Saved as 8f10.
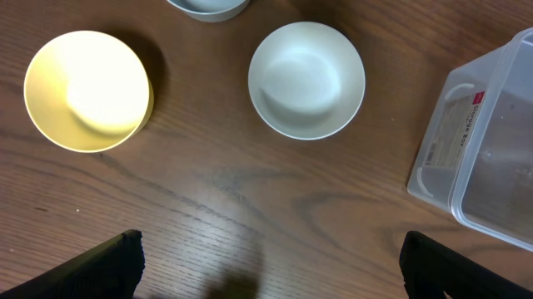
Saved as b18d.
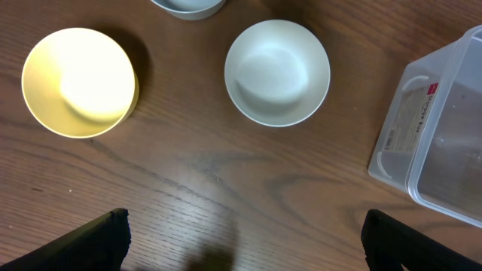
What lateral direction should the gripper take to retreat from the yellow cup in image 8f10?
Right.
